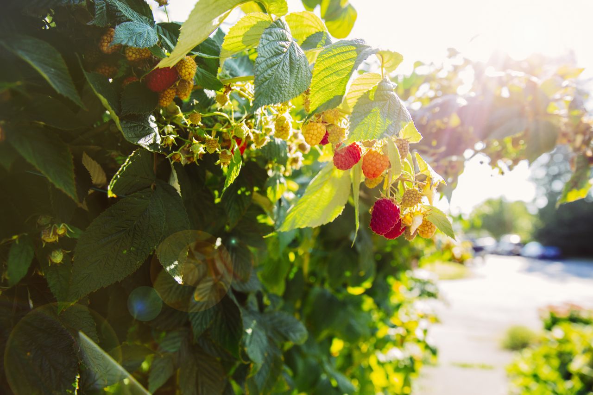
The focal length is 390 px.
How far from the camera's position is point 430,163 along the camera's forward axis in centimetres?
108

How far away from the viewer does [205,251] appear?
0.77 meters

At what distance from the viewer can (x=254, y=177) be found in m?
0.77

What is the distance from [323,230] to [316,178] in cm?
84

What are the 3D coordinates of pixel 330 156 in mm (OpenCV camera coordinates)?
(63, -76, 722)

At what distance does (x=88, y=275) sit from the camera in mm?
442

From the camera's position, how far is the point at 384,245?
208 centimetres

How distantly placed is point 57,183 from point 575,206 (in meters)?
28.0

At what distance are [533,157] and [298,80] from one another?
897 mm

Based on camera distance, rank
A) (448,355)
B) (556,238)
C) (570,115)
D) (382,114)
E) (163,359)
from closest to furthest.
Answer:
1. (382,114)
2. (163,359)
3. (570,115)
4. (448,355)
5. (556,238)

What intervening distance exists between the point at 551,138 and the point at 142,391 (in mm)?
1186

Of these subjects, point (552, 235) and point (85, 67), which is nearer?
point (85, 67)

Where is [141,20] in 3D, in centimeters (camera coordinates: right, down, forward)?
(-19, -22, 49)

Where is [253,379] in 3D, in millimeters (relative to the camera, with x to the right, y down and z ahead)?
(-96, 406, 864)

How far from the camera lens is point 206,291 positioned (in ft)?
2.51

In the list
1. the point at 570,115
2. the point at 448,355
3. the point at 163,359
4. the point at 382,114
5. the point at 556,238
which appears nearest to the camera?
the point at 382,114

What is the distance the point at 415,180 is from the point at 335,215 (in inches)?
5.8

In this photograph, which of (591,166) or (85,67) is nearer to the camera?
(85,67)

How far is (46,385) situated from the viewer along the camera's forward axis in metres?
0.44

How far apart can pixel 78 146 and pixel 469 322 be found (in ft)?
27.4

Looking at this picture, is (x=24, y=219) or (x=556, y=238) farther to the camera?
(x=556, y=238)

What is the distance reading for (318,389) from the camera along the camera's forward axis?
1492mm

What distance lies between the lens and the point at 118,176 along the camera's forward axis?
1.60 ft
